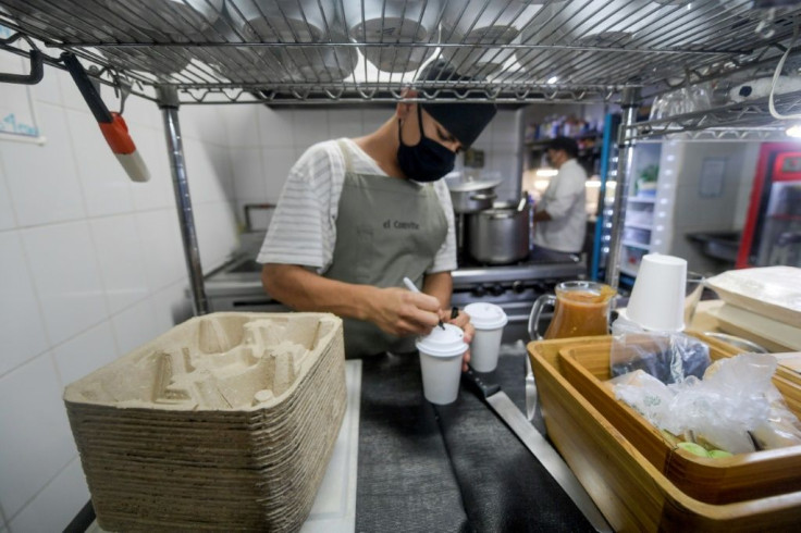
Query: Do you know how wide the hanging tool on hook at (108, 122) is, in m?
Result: Roughly 0.035 m
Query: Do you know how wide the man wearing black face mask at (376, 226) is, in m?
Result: Roughly 0.484 m
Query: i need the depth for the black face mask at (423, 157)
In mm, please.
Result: Roughly 997 mm
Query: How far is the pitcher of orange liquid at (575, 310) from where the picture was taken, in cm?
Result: Roughly 66.9 cm
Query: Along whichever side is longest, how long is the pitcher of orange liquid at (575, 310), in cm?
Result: Roughly 15.8 cm
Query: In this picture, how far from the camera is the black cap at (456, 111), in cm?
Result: Roughly 90.2 cm
